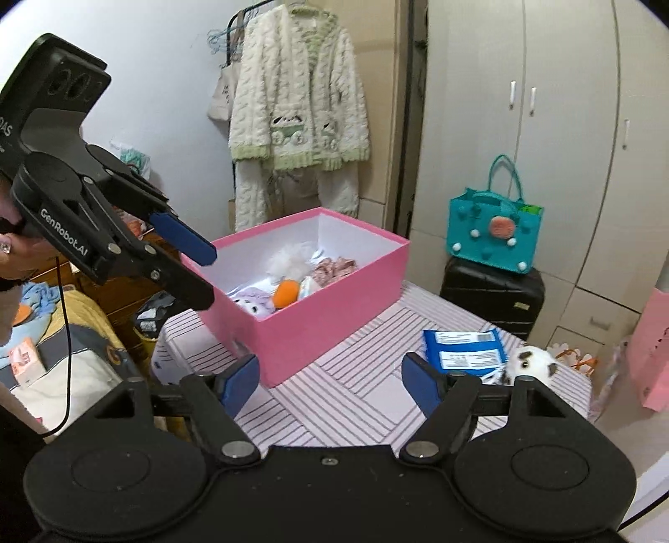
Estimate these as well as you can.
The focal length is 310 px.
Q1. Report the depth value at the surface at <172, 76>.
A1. 103.7 cm

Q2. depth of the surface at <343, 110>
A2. 104.4 cm

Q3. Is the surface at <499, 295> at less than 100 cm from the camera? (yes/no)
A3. yes

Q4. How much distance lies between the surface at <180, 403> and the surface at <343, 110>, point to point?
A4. 119.9 cm

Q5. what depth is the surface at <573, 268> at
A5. 84.6 cm

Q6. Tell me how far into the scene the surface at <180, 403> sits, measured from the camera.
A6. 9.0 cm

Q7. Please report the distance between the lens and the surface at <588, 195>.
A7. 71.6 cm

